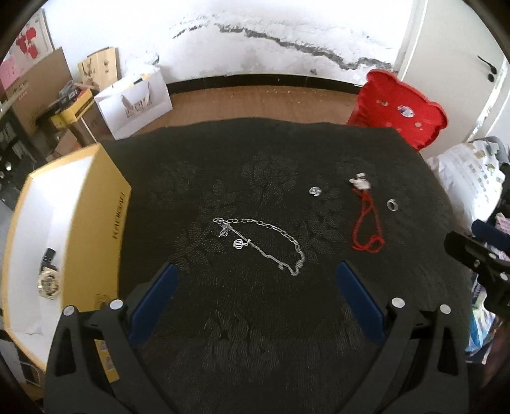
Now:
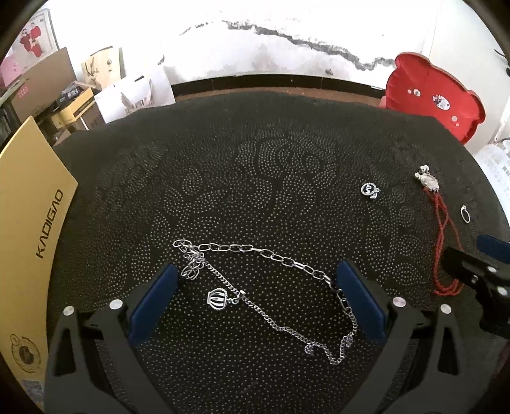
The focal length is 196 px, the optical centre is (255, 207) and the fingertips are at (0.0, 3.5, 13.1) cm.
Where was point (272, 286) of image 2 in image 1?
[262, 237]
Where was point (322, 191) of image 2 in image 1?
[286, 192]
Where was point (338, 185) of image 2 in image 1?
[296, 188]
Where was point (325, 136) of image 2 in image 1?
[293, 158]
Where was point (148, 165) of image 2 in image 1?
[188, 177]
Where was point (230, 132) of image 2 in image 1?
[236, 155]
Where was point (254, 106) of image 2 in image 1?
[250, 137]
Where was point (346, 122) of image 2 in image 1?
[308, 145]
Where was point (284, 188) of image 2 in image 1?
[267, 191]
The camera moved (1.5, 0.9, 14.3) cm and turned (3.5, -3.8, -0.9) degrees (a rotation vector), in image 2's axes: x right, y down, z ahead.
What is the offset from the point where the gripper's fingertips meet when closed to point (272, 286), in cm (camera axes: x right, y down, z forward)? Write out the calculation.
Same point in image 1: (262, 237)
Lens distortion: too large to triangulate
Depth by eye ≈ 10.8 cm
Right of the camera ≈ 1.0 cm
Down from the camera ≈ 4.6 cm
From the fingertips = (right, down, depth) - fingertips = (1.0, 4.6, 10.8) - (0.0, 3.5, 13.1) = (1.0, 1.1, -2.3) cm
If I closed now, would that point be between the fingertips? yes
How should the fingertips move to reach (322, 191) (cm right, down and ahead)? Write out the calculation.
Same point in image 1: (286, 192)
Lens distortion: too large to triangulate
Depth by eye ≈ 14.4 cm
Right of the camera ≈ 5.1 cm
Down from the camera ≈ -1.2 cm
From the fingertips = (right, down, depth) - fingertips = (5.1, -1.2, 14.4) - (0.0, 3.5, 13.1) = (5.1, -4.7, 1.3) cm
If I closed now, would that point be between the fingertips? no
